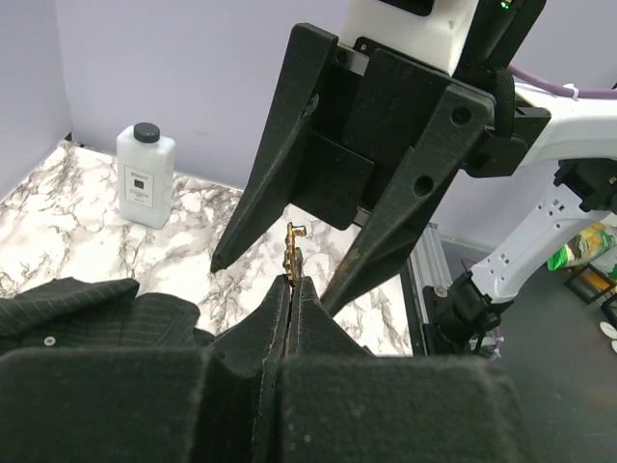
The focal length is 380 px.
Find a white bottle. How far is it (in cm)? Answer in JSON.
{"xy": [147, 153], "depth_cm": 54.8}
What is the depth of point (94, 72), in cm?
69.2
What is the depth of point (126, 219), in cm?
64.7
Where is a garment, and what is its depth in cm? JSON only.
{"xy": [65, 306], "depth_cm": 43.4}
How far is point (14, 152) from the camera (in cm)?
61.1
